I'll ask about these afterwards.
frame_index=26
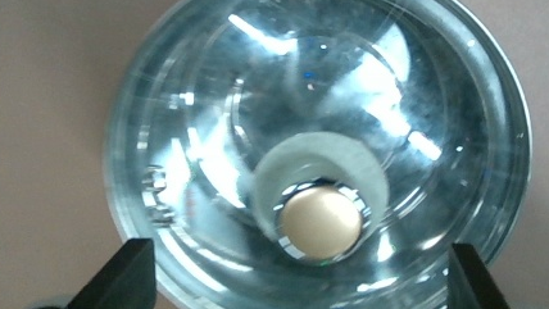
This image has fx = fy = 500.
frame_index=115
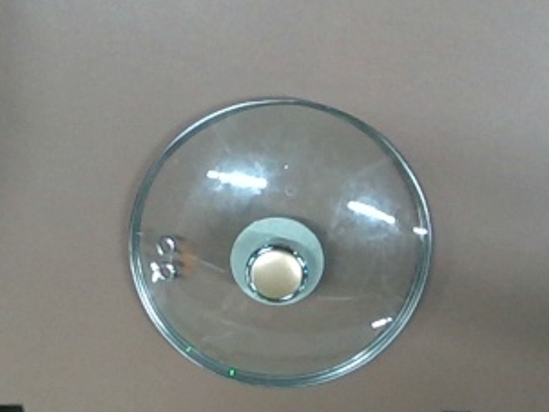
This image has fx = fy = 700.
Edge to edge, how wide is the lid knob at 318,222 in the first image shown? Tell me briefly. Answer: About 35mm.
